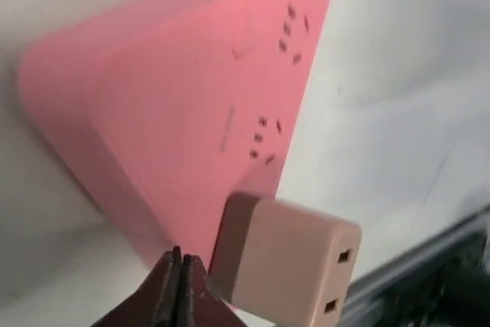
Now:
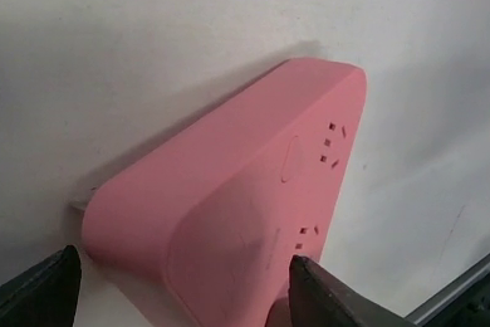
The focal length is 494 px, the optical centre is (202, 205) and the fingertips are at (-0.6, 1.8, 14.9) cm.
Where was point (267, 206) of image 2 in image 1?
[217, 73]
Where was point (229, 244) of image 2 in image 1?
[172, 103]
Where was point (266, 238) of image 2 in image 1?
[218, 113]
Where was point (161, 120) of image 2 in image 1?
out of view
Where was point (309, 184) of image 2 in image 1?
[267, 70]
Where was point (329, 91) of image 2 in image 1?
out of view
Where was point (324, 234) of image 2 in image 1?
[288, 136]
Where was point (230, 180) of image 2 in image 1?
[170, 31]
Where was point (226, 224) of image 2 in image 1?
[168, 78]
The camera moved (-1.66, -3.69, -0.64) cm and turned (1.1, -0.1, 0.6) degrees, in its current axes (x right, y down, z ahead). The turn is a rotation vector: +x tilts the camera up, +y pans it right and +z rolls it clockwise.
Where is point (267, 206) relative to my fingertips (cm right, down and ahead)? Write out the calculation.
Same point in image 1: (217, 73)
Lens distortion: small
With the camera's turn undone = (217, 73) rotated by (-1.1, 0.1, -0.6) degrees = (216, 83)
Parallax in y = 83 − 206 = -123 px
Pixels from centre = 83 − 205 = -122 px
Depth = (focal length × move down − pixels from centre × move ahead) / parallax = (494 × (-3.69) − (-122) × (-0.64)) / (-123) = (-1822.86 − 78.08) / (-123) = -1900.94 / (-123) = 15.5 cm
Right of the camera = (x − centre x) × depth / focal length = (267 − 202) × 15.5 / 494 = 2.0 cm
Down from the camera = (y − centre y) × depth / focal length = (206 − 205) × 15.5 / 494 = 0.0 cm
From the fingertips = (right, down, depth) − fingertips = (2.0, 0.0, 15.5) − (-0.6, 1.8, 14.9) = (2.6, -1.8, 0.6) cm
Between the fingers? no
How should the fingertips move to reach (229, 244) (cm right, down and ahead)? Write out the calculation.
Same point in image 1: (172, 103)
Lens distortion: small
With the camera's turn undone = (172, 103) rotated by (-1.1, 0.1, -0.6) degrees = (172, 113)
Parallax in y = 113 − 244 = -131 px
Pixels from centre = 113 − 205 = -92 px
Depth = (focal length × move down − pixels from centre × move ahead) / parallax = (494 × (-3.69) − (-92) × (-0.64)) / (-131) = (-1822.86 − 58.88) / (-131) = -1881.74 / (-131) = 14.4 cm
Right of the camera = (x − centre x) × depth / focal length = (229 − 202) × 14.4 / 494 = 0.8 cm
Down from the camera = (y − centre y) × depth / focal length = (244 − 205) × 14.4 / 494 = 1.1 cm
From the fingertips = (right, down, depth) − fingertips = (0.8, 1.1, 14.4) − (-0.6, 1.8, 14.9) = (1.4, -0.7, -0.5) cm
Between the fingers? yes
